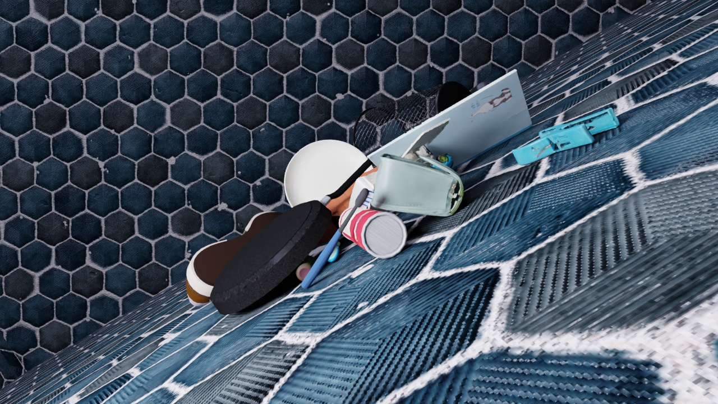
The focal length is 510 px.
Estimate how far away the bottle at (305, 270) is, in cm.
74.0
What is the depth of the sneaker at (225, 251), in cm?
102.6
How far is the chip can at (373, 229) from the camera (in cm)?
65.6
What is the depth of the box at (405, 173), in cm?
77.3
